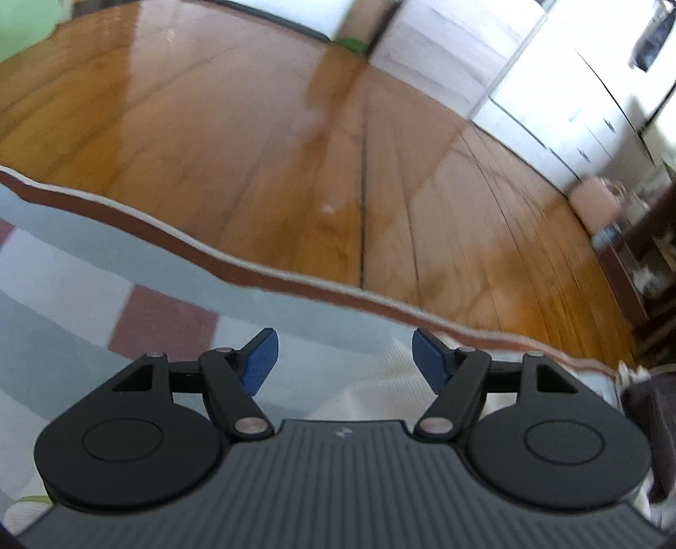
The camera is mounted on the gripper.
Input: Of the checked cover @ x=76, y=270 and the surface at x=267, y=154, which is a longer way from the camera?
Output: the surface at x=267, y=154
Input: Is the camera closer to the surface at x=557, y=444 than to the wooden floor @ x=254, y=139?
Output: yes
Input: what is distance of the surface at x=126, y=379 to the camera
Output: 74 millimeters
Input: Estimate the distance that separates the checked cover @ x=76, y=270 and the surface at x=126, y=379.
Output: 175 millimeters
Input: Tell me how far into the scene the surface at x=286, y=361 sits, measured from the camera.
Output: 218 millimeters
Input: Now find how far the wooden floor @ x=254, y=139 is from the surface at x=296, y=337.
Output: 278 millimeters
